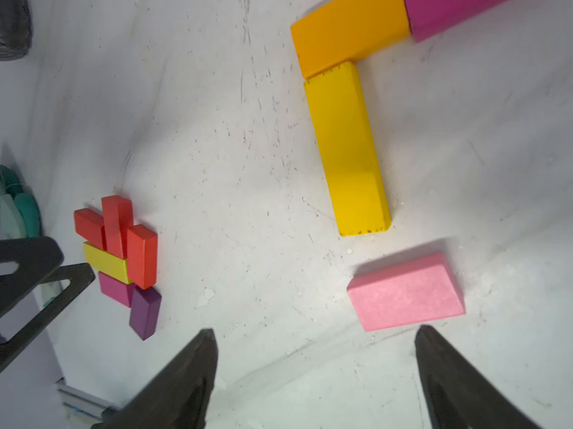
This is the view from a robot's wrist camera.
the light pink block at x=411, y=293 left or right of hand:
right
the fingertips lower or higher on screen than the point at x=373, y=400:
higher
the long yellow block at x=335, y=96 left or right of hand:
right
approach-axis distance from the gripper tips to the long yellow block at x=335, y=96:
9.0 cm
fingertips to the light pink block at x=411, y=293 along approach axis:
4.6 cm
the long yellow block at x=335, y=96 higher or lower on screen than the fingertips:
higher
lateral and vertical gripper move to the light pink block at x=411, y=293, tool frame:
right: 5.5 cm, down: 2.4 cm
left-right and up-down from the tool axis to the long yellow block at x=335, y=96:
right: 1.1 cm, up: 7.0 cm
